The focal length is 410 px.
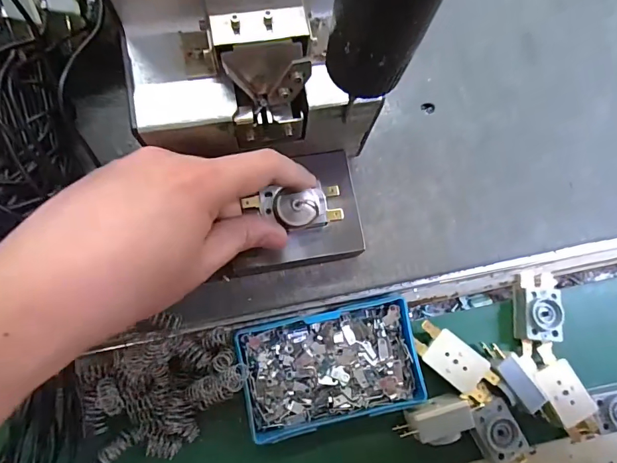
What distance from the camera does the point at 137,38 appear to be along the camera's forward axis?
210 millimetres

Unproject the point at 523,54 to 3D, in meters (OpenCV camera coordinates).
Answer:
(0.169, -0.139, 0.324)

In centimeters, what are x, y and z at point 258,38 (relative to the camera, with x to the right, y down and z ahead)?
(-2.3, -8.8, 18.8)

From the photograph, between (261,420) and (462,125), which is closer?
(261,420)

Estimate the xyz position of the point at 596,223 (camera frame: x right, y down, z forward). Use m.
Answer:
(0.202, -0.006, 0.289)

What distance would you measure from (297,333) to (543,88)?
0.263m

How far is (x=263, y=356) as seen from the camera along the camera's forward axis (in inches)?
10.81

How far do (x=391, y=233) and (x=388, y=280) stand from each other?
3.2 cm

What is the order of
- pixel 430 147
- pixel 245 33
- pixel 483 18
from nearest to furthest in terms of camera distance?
pixel 245 33 < pixel 430 147 < pixel 483 18

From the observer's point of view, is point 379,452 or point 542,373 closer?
point 542,373

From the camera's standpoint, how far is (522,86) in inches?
12.49

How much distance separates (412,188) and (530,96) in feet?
0.408

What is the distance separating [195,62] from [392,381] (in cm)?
22.7

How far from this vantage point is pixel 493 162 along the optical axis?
0.986 ft

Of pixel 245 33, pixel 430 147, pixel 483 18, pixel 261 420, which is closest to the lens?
pixel 245 33

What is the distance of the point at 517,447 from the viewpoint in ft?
0.895

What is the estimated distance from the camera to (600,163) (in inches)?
11.85

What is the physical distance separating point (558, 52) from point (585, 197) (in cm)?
12.1

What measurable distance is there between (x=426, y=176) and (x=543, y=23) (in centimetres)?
17.1

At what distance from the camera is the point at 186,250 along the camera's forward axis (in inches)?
6.88

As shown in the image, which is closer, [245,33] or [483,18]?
[245,33]

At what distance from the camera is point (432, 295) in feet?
1.006

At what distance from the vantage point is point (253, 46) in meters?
0.191
